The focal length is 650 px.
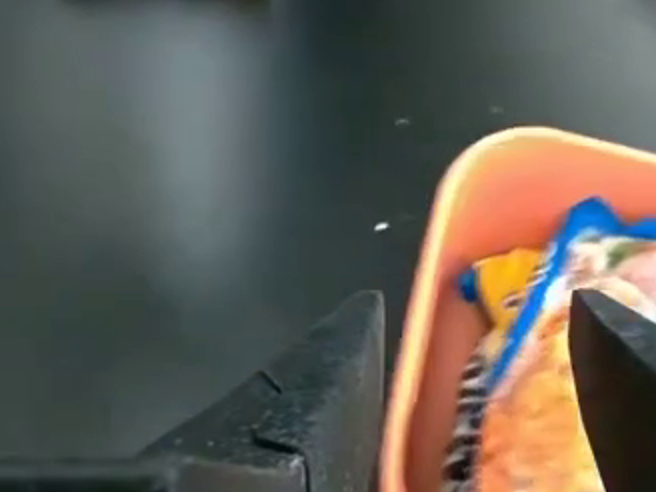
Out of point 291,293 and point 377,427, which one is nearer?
point 377,427

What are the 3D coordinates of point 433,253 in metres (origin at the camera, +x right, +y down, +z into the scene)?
(0.029, 0.002, 0.175)

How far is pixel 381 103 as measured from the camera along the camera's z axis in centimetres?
31.1

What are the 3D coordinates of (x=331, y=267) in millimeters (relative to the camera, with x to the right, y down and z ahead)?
(2, 8, 262)

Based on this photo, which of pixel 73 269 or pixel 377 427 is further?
pixel 73 269

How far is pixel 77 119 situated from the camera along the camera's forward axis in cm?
29.6

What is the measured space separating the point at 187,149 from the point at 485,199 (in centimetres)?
13.9

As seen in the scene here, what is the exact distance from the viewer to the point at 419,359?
0.163 meters

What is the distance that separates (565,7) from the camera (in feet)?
1.180

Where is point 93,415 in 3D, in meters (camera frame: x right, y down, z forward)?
(-0.075, 0.055, 0.229)

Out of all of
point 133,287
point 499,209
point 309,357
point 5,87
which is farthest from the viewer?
point 5,87

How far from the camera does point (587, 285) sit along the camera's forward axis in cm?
19.5

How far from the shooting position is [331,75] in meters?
0.319

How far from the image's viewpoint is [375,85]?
0.317 metres

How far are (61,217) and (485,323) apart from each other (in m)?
0.167

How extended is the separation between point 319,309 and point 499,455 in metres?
0.105

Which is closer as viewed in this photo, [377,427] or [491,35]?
[377,427]

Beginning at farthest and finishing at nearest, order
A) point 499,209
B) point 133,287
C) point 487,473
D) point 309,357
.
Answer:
point 133,287, point 499,209, point 487,473, point 309,357

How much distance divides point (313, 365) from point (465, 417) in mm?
118

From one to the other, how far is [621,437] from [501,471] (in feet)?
0.264

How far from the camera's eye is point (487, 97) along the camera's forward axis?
0.317 metres

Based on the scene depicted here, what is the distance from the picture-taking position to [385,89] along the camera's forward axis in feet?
1.036

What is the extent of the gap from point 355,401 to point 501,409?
10.7cm
